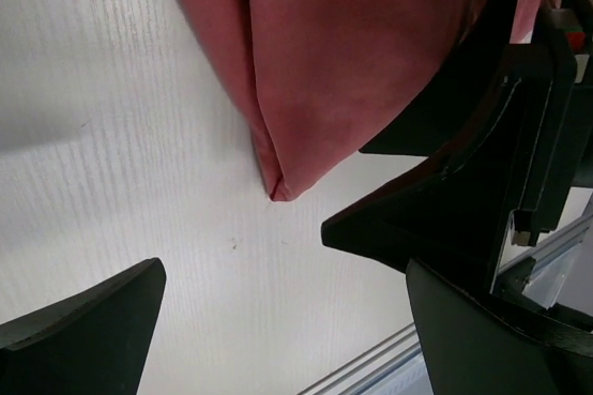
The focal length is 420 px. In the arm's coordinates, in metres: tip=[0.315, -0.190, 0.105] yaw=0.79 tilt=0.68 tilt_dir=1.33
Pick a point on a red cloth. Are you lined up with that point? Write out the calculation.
Red cloth: pixel (322, 45)
Spot straight below the gripper: (168, 173)
Offset right in the picture: about 0.075 m
Offset up in the picture: about 0.060 m
Picture right, in the arm's axes = (cos(yaw), sin(yaw)) = (cos(0.79), sin(0.79)) = (0.704, 0.710)
Picture up, in the arm's axes = (-sin(yaw), cos(yaw)) = (-0.710, 0.704)
Move = offset right * picture right + offset up * picture up = 0.075 * (0.704, 0.710) + 0.060 * (-0.710, 0.704) = (0.010, 0.095) m
Goal = tip + move = (0.315, -0.190) + (0.010, 0.095) = (0.325, -0.095) m
Distance to move = sqrt(0.010^2 + 0.095^2) = 0.096 m
Lined up (within 0.02 m)? 0.096 >= 0.02, so no
